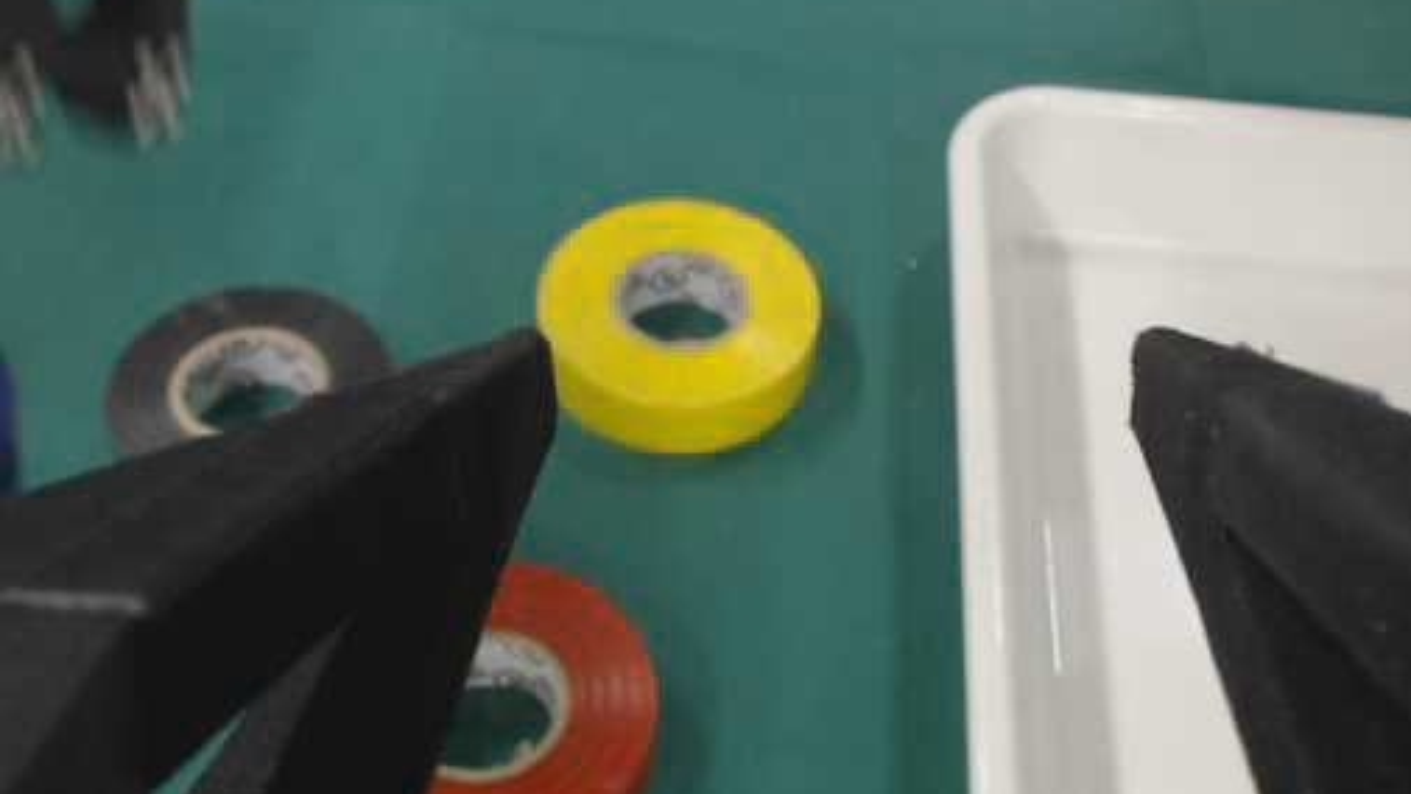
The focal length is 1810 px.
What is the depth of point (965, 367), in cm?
42.8
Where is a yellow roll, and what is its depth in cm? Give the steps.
Position in the image: (722, 294)
Opposite edges: (540, 325), (817, 325)
Apparent size = 817 - 540 = 277 px
Actual size ≈ 6.9 cm
Depth = focal length * actual size / apparent size = 1810 * 6.9 / 277 = 45.1 cm
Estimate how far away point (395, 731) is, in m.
0.12
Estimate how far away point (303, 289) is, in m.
0.47
